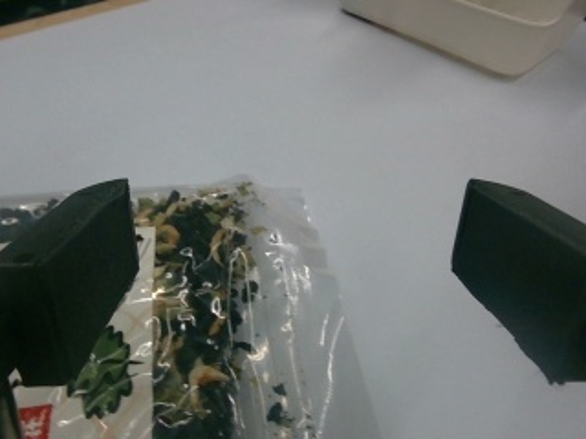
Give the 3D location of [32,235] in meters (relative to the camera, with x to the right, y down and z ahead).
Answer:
(-0.049, 0.003, 0.071)

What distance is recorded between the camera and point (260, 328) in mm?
170

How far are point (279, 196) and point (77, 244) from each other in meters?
0.178

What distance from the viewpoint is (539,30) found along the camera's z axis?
0.334 metres

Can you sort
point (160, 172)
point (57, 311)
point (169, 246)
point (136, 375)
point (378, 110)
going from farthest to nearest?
point (378, 110) → point (160, 172) → point (169, 246) → point (136, 375) → point (57, 311)

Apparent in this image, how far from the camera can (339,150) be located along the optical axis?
284mm

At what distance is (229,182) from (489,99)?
25.1 cm

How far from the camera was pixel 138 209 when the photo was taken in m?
0.207

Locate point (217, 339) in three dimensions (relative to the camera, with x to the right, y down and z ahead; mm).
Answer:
(-32, 50, 162)

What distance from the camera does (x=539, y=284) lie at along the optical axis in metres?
0.078

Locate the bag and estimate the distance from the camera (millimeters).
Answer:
(202, 275), 179 millimeters

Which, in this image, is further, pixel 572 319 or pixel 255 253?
pixel 255 253

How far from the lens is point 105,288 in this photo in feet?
0.267

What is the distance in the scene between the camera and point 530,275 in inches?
3.13

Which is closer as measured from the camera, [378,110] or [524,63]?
[378,110]

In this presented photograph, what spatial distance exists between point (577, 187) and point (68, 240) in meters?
0.320

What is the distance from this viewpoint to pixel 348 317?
0.197m

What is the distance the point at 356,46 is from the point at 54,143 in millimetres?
291
